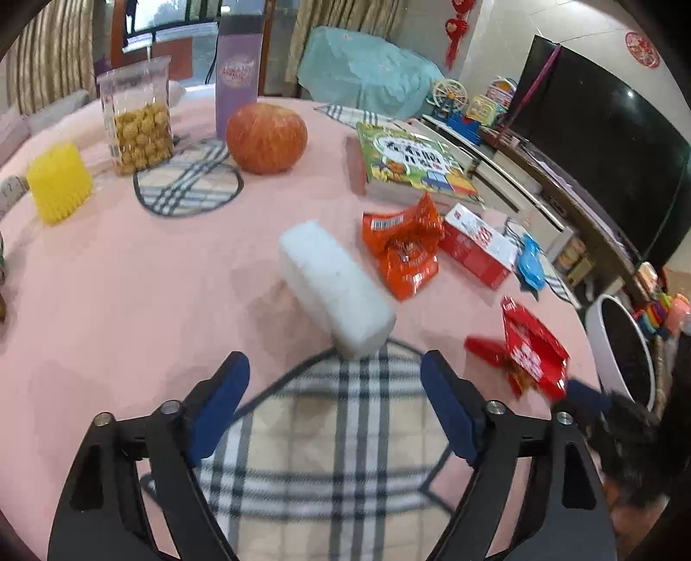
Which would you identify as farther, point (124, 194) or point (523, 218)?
point (523, 218)

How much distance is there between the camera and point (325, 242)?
6.26 inches

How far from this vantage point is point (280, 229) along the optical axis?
221 millimetres

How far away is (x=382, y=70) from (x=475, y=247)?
1802 mm

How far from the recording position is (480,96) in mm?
1184

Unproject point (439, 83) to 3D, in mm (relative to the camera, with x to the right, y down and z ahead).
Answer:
(707, -1318, 1278)

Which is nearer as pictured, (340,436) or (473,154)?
(340,436)

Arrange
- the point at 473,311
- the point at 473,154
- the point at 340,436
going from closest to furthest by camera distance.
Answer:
the point at 340,436
the point at 473,311
the point at 473,154

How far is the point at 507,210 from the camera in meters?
1.122

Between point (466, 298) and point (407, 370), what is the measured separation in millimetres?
98

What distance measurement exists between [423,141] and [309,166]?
0.199 m

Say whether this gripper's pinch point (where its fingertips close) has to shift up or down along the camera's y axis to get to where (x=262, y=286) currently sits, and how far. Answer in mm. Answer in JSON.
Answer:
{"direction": "up", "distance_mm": 33}

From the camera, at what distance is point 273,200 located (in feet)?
0.804

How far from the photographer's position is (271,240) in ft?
0.691

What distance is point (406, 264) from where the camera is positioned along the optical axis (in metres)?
0.208

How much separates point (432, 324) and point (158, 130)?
1.237ft

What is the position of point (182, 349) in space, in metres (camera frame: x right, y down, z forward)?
(-0.092, 0.041, 0.143)

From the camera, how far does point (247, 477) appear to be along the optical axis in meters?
0.107

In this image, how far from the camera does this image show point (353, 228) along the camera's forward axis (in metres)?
0.241

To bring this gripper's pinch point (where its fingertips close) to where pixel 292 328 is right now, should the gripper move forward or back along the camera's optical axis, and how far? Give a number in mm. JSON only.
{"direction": "forward", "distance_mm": 37}

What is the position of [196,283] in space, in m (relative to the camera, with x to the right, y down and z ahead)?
(-0.096, 0.000, 0.172)

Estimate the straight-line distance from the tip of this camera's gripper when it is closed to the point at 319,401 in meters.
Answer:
0.036

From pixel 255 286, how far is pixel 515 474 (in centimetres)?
23.6

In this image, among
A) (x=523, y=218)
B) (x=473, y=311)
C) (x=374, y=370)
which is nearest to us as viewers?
(x=374, y=370)

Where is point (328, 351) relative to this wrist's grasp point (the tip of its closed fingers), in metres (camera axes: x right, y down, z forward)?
(-0.002, 0.007, 0.031)

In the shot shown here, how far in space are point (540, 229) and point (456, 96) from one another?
3.440 feet

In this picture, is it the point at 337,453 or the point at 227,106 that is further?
the point at 227,106
